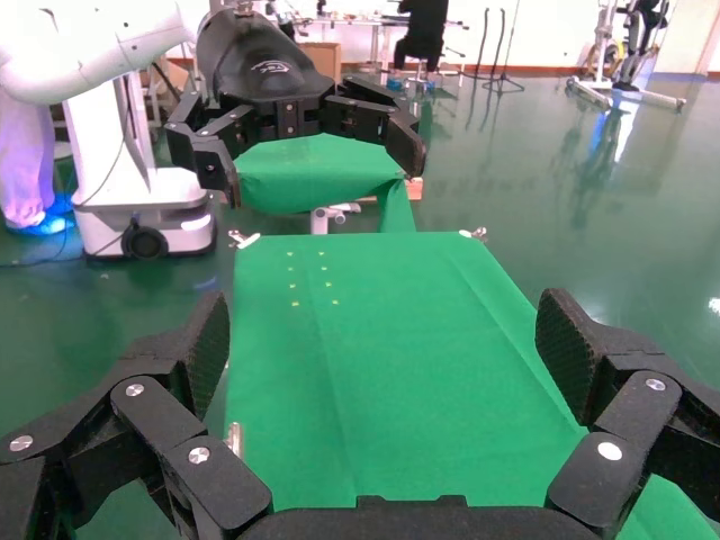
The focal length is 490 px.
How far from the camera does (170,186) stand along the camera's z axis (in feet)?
6.441

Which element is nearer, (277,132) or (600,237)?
(277,132)

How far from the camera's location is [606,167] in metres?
2.965

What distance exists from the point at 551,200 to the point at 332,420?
2.240m

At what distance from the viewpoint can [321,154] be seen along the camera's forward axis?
1.568 metres

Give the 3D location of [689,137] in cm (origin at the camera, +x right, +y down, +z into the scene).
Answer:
(226.8, -91.2, 339.6)

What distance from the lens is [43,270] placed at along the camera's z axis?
1870mm

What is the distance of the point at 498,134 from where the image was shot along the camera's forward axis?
134.77 inches

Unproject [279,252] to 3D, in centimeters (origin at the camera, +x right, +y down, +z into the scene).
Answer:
(-17.3, -3.7, 105.4)

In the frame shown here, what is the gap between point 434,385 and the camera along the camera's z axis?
74.2 centimetres

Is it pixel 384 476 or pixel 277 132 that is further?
pixel 384 476

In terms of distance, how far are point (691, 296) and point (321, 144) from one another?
1.516 m

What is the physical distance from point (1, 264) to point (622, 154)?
3397mm

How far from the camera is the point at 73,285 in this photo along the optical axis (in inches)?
70.67

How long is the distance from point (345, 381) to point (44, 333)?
4.279ft

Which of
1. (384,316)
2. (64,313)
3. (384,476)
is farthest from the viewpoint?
(64,313)

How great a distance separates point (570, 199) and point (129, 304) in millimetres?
2169

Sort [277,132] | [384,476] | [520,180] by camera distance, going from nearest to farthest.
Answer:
[277,132], [384,476], [520,180]

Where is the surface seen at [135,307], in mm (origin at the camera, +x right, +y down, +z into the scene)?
(-781, 131, 1688)

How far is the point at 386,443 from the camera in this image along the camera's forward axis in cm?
65.1

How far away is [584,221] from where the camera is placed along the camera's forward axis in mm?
2390

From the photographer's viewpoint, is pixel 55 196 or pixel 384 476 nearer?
pixel 384 476

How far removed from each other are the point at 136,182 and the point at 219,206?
1.592 ft
